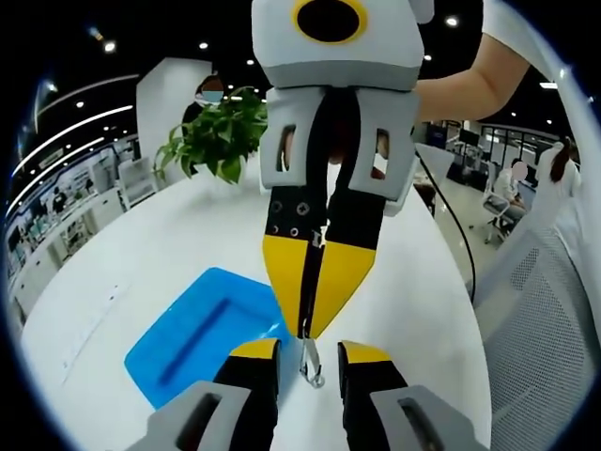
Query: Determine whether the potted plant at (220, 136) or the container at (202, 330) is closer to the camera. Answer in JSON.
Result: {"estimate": "container"}
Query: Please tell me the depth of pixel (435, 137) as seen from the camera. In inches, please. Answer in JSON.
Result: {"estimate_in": 173.9}
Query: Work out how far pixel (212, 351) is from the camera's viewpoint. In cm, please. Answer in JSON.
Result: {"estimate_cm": 17.9}
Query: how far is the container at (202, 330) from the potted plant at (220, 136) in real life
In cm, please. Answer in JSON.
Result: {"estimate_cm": 40.5}
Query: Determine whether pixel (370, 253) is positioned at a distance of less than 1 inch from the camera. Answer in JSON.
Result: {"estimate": false}
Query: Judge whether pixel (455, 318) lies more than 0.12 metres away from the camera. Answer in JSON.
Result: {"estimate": true}
